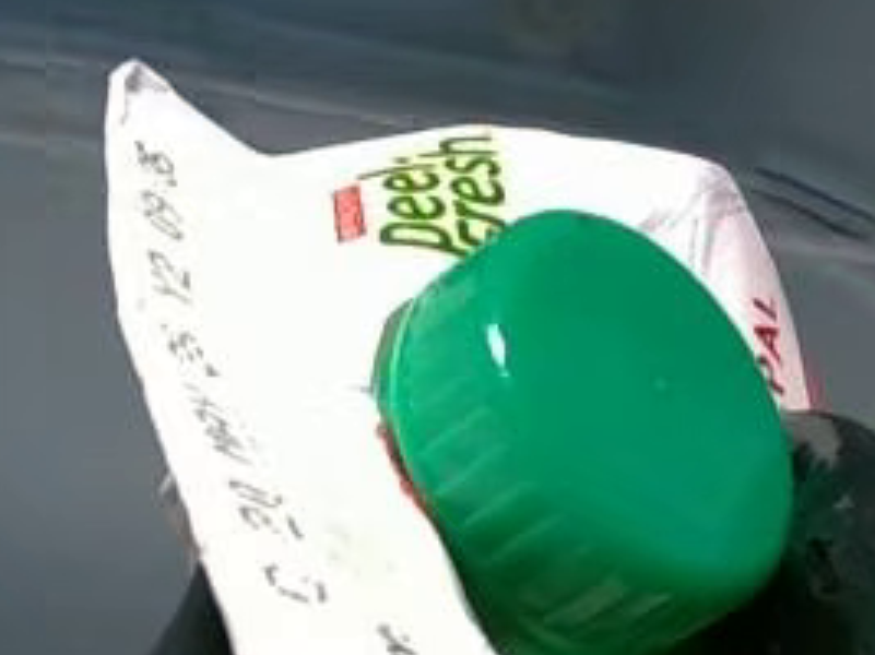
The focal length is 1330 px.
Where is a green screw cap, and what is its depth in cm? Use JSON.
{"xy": [578, 411], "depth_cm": 7.4}
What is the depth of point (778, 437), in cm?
8.2
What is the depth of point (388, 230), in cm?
9.8
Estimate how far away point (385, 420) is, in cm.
8.0
